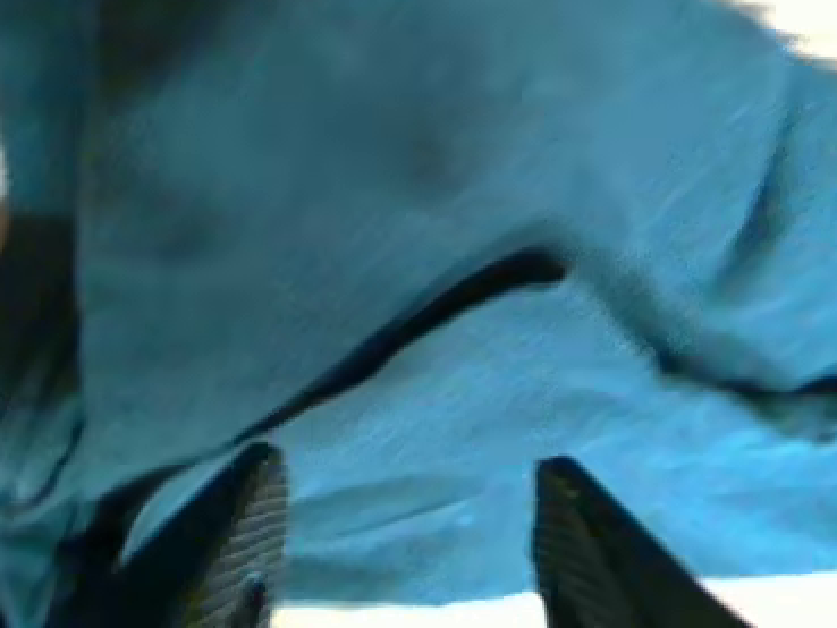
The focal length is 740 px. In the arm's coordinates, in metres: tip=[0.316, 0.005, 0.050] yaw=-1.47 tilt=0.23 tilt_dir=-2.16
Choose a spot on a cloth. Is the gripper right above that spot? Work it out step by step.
Cloth: at (466, 221)
Where the gripper would land: (370, 292)
Error right in the picture ≈ 0.017 m
Error up in the picture ≈ 0.011 m
Picture right, in the arm's axes = (cos(yaw), sin(yaw)) = (cos(-1.47), sin(-1.47)) = (0.101, -0.995)
Picture up, in the arm's axes = (-sin(yaw), cos(yaw)) = (0.995, 0.101)
Move = error right × picture right + error up × picture up = 0.017 × (0.101, -0.995) + 0.011 × (0.995, 0.101) = (0.013, -0.016) m
New position = tip + move = (0.316, 0.005) + (0.013, -0.016) = (0.329, -0.011) m
Distance to move = √(0.013² + (-0.016)²) = 0.021 m
Lined up (within 0.02 m)? 0.021 ≥ 0.02, so no
